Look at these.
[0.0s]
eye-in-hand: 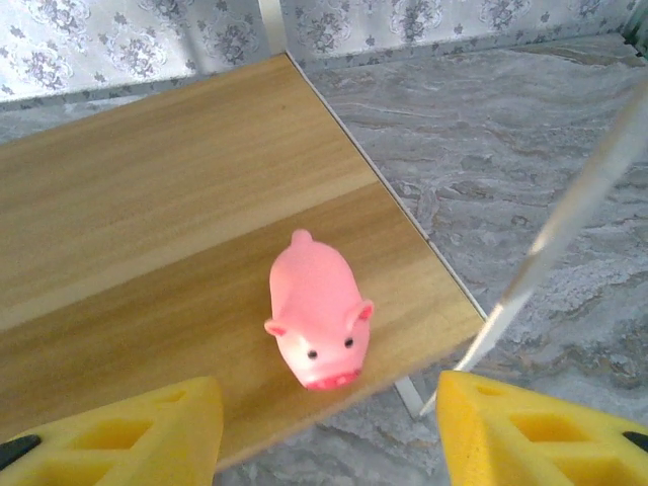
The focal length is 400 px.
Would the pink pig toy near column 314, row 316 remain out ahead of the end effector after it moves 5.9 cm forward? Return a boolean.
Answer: False
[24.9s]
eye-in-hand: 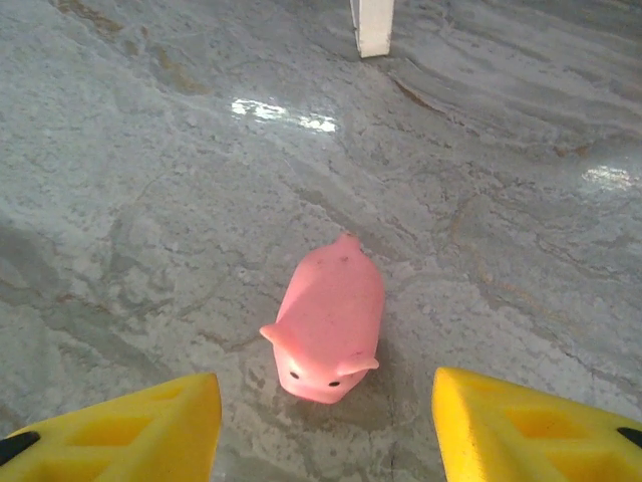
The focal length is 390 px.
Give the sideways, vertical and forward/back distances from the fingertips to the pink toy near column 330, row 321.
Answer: Head 0.1 cm to the right, 0.6 cm up and 1.9 cm forward.
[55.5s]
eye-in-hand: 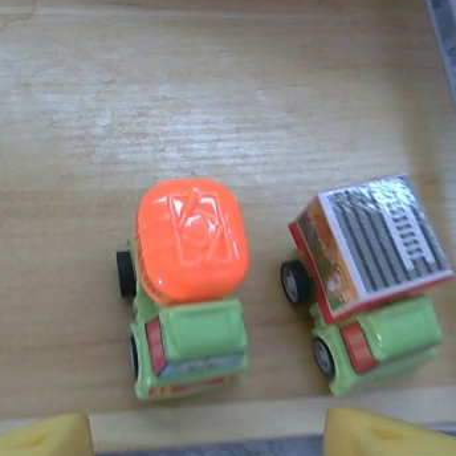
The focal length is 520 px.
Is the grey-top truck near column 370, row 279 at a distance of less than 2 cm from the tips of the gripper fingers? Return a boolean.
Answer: False
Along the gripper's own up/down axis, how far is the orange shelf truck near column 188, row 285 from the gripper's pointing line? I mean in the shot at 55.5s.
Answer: That's 1.2 cm up, gripper frame.
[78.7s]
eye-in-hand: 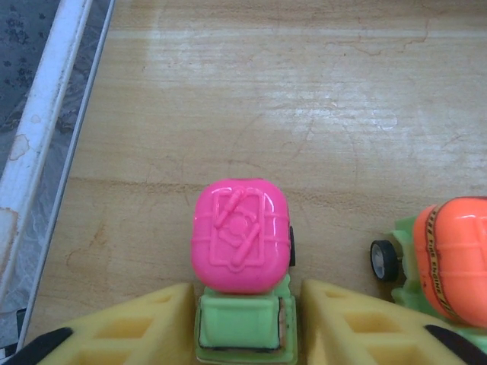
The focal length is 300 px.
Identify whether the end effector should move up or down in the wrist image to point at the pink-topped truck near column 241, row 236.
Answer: The gripper should go up.
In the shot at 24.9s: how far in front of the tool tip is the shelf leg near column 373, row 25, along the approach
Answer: 8.9 cm from the fingertips.
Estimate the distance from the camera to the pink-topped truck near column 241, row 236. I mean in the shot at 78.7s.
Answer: Depth: 7.2 cm.
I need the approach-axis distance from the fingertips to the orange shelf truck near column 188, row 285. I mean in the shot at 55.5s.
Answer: Approx. 3.2 cm.
